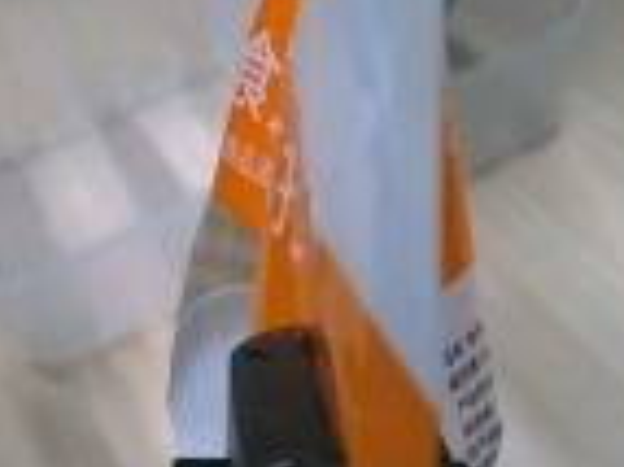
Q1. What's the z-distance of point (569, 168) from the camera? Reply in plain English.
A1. 348 mm.

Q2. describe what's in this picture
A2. A close-up of an orange and white plastic packet with Chinese text, with a black gripper finger in front and translucent plastic containers on a pale wood-look surface behind.

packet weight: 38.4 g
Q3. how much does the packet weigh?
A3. 38.4 g

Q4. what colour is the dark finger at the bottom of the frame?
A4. black

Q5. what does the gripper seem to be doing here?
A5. It seems to be picking up or moving a packaged item near some clear plastic containers.

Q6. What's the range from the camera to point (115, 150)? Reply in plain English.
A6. Somewhere near 392 mm.

